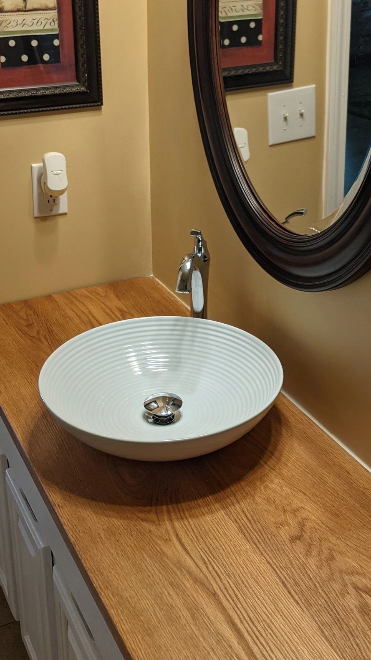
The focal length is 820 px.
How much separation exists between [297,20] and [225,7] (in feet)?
0.80

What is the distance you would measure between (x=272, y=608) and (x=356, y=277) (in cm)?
47

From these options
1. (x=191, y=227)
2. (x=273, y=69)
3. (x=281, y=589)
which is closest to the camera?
(x=281, y=589)

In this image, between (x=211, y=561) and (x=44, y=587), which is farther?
(x=44, y=587)

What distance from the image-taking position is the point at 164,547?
1164mm

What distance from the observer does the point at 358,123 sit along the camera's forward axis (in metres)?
1.11

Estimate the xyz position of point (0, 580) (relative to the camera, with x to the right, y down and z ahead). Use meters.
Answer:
(-0.44, 0.60, 2.04)

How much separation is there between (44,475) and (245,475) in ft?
1.04

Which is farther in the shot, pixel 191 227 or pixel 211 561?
pixel 191 227

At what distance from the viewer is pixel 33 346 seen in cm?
171

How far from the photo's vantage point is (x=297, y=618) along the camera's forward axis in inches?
40.9

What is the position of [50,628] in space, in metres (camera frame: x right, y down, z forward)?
(-0.25, 0.55, 1.57)

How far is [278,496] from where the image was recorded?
4.11 ft

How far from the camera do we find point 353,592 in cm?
107

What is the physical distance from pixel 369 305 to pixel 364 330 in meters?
0.05

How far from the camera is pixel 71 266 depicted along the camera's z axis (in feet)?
6.38

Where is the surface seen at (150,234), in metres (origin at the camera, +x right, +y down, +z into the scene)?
(-0.09, -0.23, 2.00)

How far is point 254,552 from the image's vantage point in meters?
1.15

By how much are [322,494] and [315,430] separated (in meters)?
0.18

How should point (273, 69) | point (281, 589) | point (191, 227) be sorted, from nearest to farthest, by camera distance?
1. point (281, 589)
2. point (273, 69)
3. point (191, 227)

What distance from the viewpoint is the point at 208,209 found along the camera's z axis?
5.50ft

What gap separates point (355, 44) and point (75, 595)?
936 millimetres

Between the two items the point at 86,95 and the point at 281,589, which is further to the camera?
the point at 86,95
